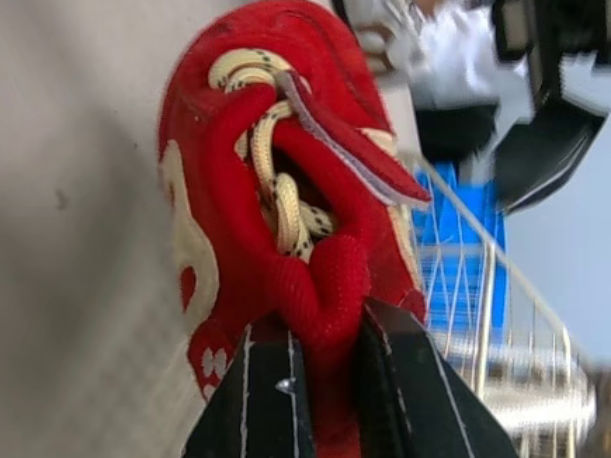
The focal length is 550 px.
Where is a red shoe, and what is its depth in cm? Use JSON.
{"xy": [287, 186], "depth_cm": 10.8}
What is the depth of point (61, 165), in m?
0.209
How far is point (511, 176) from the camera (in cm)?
20.1
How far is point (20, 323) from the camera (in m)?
0.195
